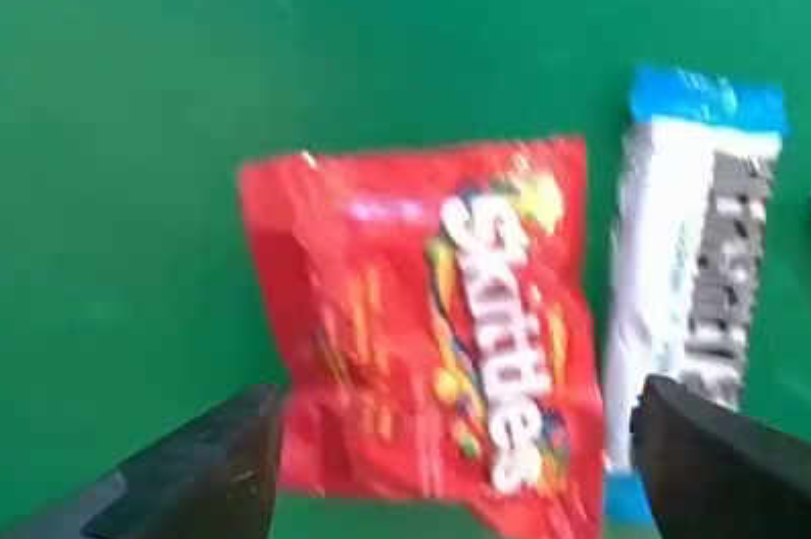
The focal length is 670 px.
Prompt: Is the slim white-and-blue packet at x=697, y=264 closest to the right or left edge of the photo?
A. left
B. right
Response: B.

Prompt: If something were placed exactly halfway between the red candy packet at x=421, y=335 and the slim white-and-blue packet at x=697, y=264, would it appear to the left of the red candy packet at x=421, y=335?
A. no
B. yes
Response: A.

